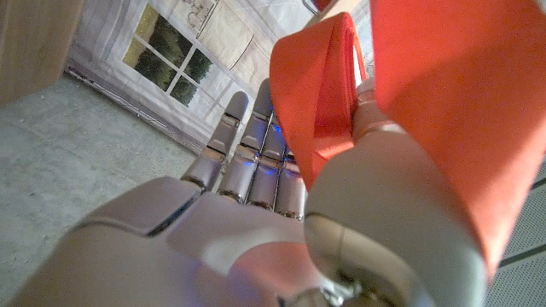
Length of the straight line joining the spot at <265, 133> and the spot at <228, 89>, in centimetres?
51.4cm
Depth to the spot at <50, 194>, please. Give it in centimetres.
40.1cm
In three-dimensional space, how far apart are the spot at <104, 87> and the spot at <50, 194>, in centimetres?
31.0cm
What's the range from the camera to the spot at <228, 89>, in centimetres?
58.5cm
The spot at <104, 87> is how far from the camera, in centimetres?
56.0cm
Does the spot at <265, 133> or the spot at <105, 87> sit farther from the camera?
the spot at <105, 87>
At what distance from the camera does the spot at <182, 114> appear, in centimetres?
62.9cm
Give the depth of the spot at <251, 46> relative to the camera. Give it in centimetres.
52.1cm
